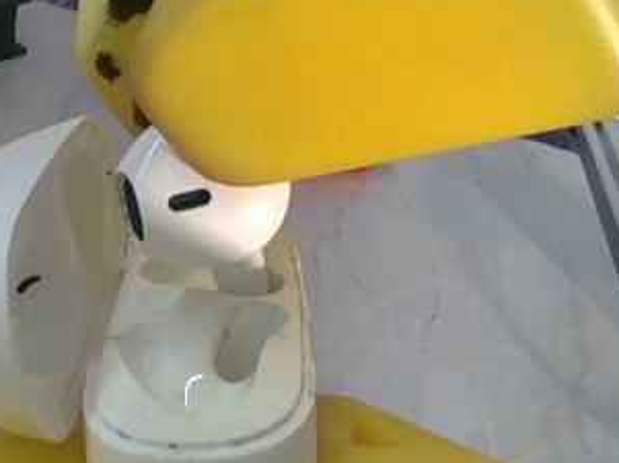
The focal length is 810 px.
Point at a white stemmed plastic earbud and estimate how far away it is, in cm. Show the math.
Position in the image: (192, 223)
Edge pixels: (120, 182), (266, 242)
Span in the image = √((266 − 120)² + (242 − 182)²) = 158 px
Physical span ≈ 1.6 cm
Depth = focal length × physical span ÷ span in the image = 810 × 1.6 ÷ 158 = 8.2 cm
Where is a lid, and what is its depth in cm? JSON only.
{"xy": [9, 256], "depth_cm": 6.8}
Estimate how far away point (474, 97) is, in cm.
6.1
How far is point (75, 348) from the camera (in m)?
0.075
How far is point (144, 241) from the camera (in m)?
0.084
